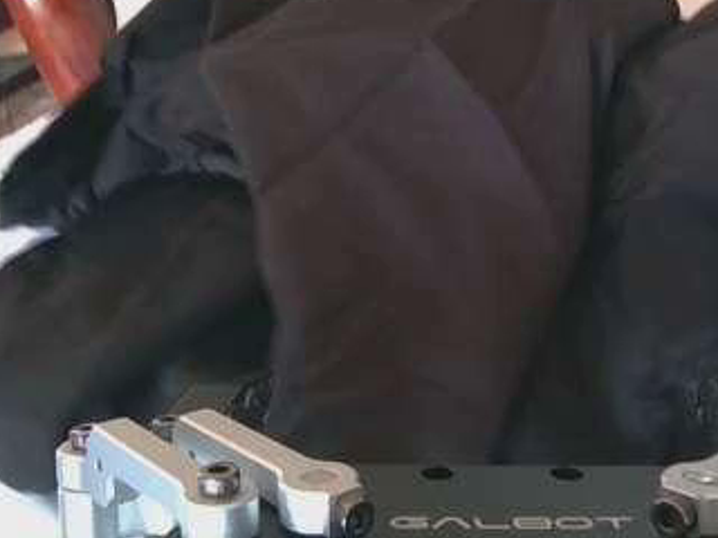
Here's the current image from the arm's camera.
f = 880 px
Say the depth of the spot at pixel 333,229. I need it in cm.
27.5
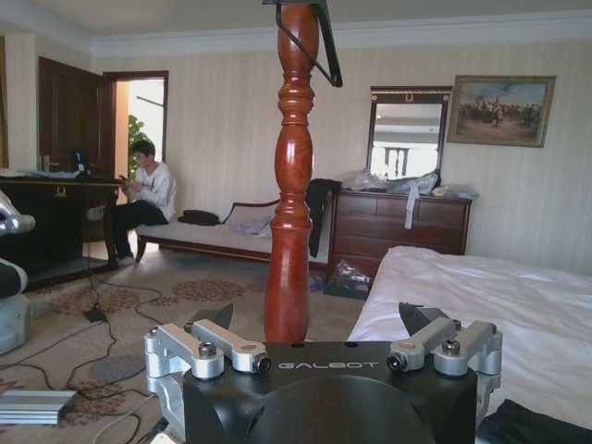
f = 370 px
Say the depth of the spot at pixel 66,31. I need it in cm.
419.8
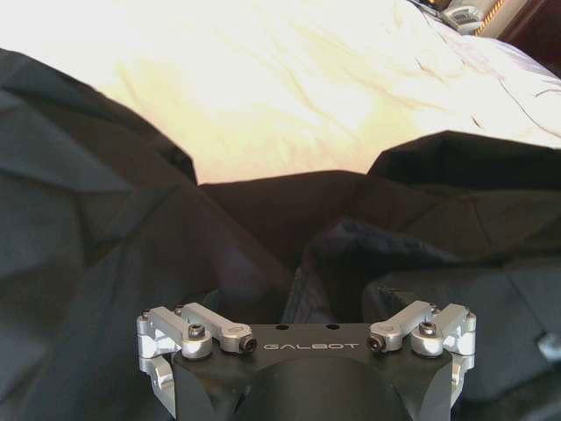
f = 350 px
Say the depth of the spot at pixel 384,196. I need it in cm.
42.0
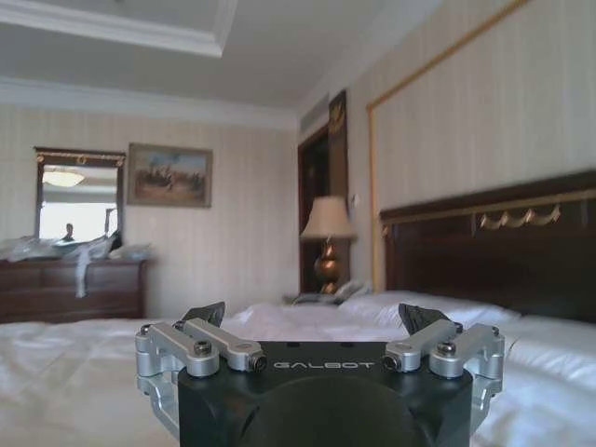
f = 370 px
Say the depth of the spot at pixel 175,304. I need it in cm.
364.6
